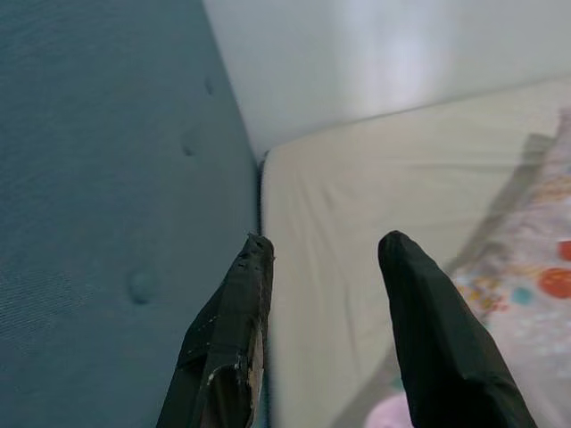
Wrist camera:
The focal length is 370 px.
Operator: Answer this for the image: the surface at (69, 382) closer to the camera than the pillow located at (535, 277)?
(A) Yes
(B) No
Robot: (A) Yes
